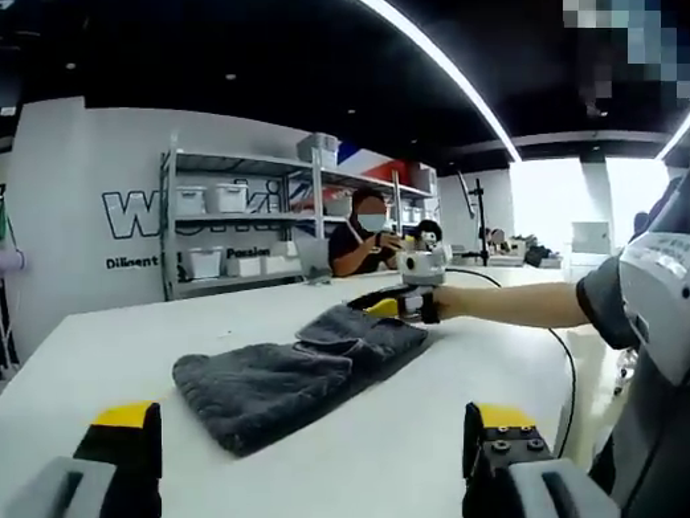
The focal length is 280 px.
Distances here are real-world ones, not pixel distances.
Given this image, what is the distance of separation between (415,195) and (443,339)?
4.519 metres

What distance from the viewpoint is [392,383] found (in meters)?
0.321

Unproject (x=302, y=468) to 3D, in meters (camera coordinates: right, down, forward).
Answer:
(-0.030, 0.165, 0.174)

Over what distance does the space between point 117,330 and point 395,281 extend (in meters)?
1.147

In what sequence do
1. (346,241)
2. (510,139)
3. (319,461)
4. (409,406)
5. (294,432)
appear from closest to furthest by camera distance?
(319,461) < (294,432) < (409,406) < (346,241) < (510,139)

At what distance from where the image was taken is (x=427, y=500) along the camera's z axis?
0.132 m

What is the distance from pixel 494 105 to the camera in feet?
11.096

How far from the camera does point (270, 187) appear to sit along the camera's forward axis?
10.566 feet

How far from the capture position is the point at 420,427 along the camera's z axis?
0.225 metres

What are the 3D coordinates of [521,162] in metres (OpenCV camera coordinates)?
(3.736, -2.078, 4.788)

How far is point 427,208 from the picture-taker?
5.176 meters

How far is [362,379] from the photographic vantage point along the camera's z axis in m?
0.325

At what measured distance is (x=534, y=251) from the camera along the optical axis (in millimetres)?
2901

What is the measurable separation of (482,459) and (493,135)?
572.6 cm

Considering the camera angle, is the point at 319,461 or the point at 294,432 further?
the point at 294,432

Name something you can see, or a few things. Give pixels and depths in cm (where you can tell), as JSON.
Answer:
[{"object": "dark grey towel", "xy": [292, 371], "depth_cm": 29.6}, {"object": "black cable", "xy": [574, 374]}, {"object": "person", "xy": [364, 243]}, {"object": "white table", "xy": [397, 501], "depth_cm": 13.5}]

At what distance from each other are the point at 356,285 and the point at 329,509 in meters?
1.076

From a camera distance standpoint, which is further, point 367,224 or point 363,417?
point 367,224
